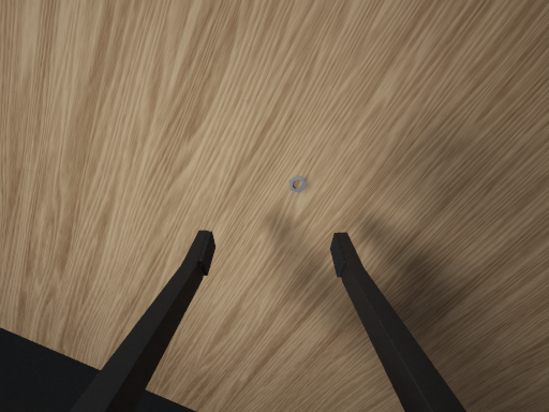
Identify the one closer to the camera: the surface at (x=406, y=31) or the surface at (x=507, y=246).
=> The surface at (x=406, y=31).
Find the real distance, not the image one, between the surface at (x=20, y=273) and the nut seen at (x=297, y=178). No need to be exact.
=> 33 centimetres.
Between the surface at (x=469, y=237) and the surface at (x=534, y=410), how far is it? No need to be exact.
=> 27 centimetres.
